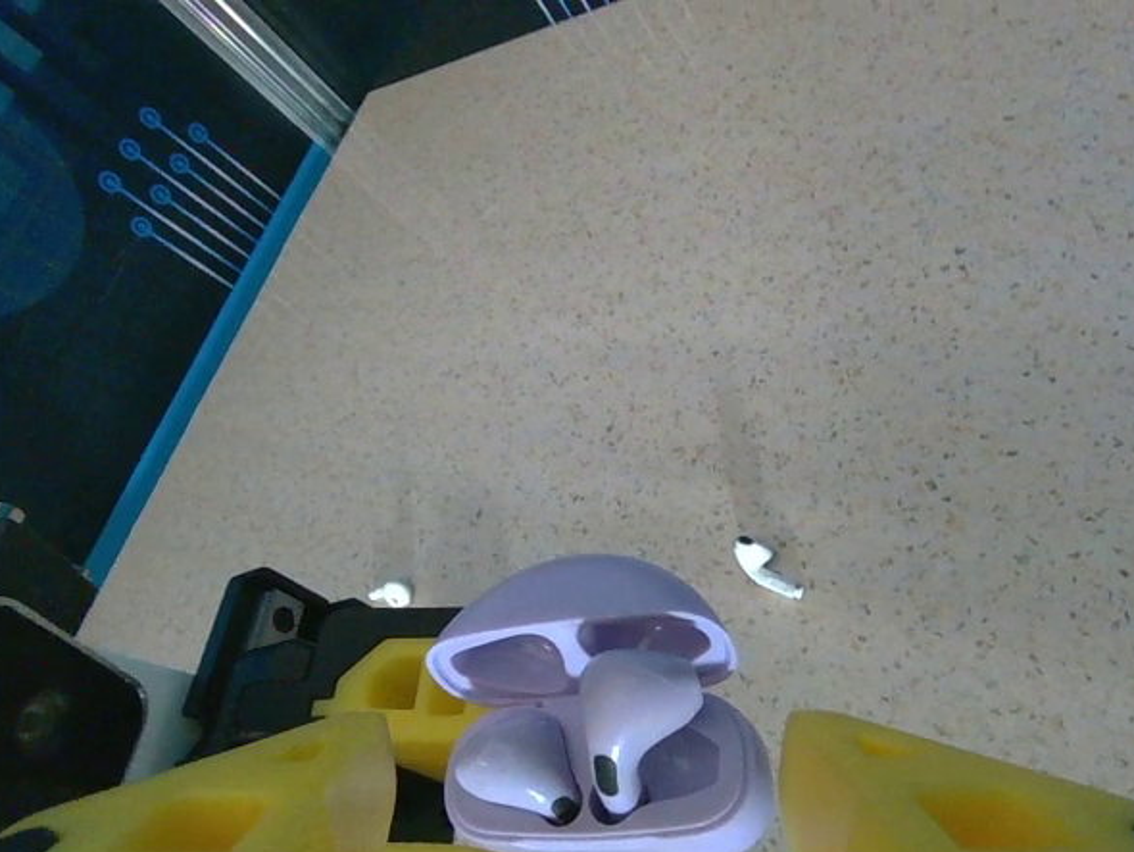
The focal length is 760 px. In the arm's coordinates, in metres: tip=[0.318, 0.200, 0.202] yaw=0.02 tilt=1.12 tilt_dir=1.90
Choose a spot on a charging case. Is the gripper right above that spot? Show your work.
Charging case: at (514, 652)
Spot straight below the gripper: (624, 762)
Offset right in the image ≈ -0.018 m
Offset up in the image ≈ 0.018 m
Image right, in the arm's axes = (cos(yaw), sin(yaw)) = (cos(0.02), sin(0.02)) = (1.000, 0.020)
Image up, in the arm's axes = (-sin(yaw), cos(yaw)) = (-0.020, 1.000)
Move = offset right × image right + offset up × image up = -0.018 × (1.000, 0.020) + 0.018 × (-0.020, 1.000) = (-0.018, 0.018) m
New position = tip + move = (0.318, 0.200) + (-0.018, 0.018) = (0.300, 0.218) m
Distance to move = √((-0.018)² + 0.018²) = 0.025 m
Lined up (within 0.02 m)? 0.025 ≥ 0.02, so no
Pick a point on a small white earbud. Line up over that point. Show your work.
Small white earbud: at (752, 556)
Spot straight below the gripper: (624, 762)
Offset right in the image ≈ -0.035 m, ignoring height (the point only appears right of the landing spot because of the viewpoint)
Offset up in the image ≈ 0.108 m
Image right, in the arm's axes = (cos(yaw), sin(yaw)) = (cos(0.02), sin(0.02)) = (1.000, 0.020)
Image up, in the arm's axes = (-sin(yaw), cos(yaw)) = (-0.020, 1.000)
Move = offset right × image right + offset up × image up = -0.035 × (1.000, 0.020) + 0.108 × (-0.020, 1.000) = (-0.037, 0.107) m
New position = tip + move = (0.318, 0.200) + (-0.037, 0.107) = (0.281, 0.307) m
Distance to move = √((-0.037)² + 0.107²) = 0.113 m
Lined up already (within 0.02 m)? 0.113 ≥ 0.02, so no
